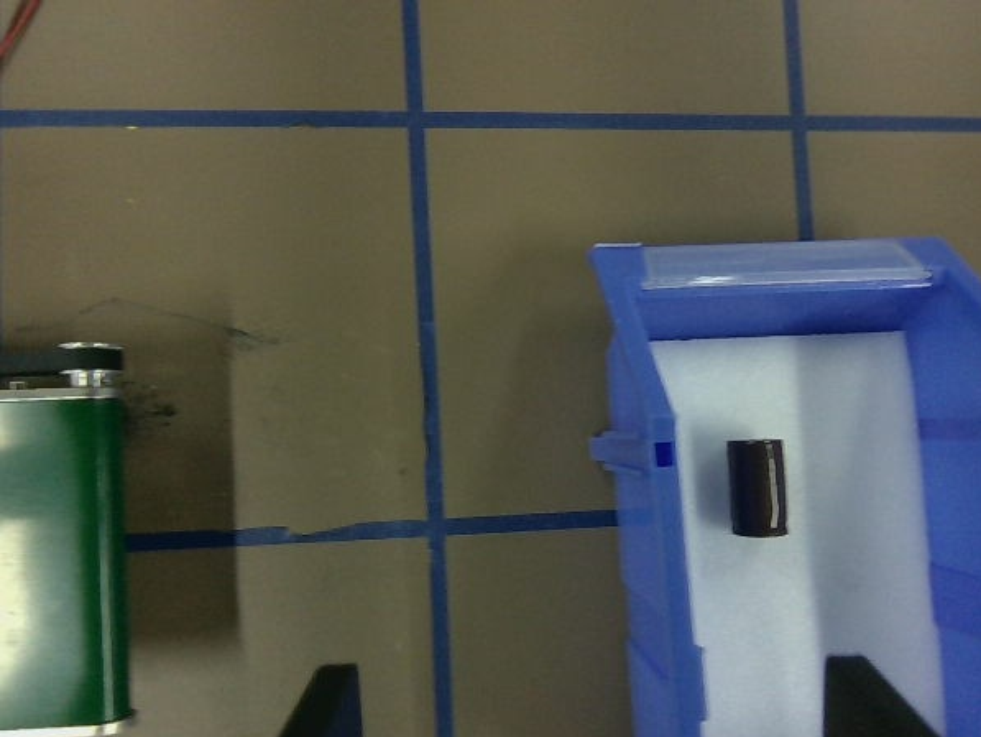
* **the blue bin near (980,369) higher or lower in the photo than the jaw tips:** higher
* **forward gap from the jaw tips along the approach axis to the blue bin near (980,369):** 10 in
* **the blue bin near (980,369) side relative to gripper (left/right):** right
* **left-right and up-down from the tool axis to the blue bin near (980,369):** right 9 in; up 2 in
